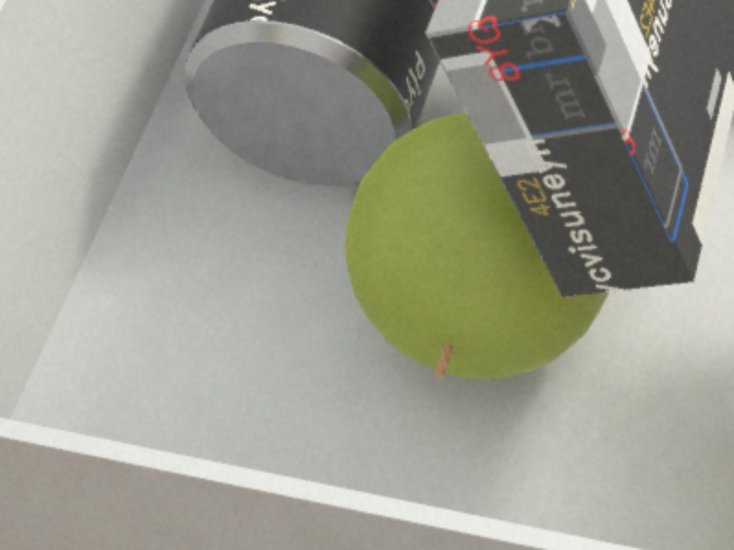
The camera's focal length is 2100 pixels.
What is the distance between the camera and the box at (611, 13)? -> 52.0 centimetres
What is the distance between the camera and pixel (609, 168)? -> 52.8 centimetres
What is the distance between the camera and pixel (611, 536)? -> 60.1 centimetres
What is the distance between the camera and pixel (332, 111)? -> 64.9 centimetres
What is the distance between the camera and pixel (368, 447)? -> 62.6 centimetres
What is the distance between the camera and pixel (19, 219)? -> 62.1 centimetres
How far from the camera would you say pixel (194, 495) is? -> 49.5 centimetres
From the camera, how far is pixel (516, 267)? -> 57.9 centimetres
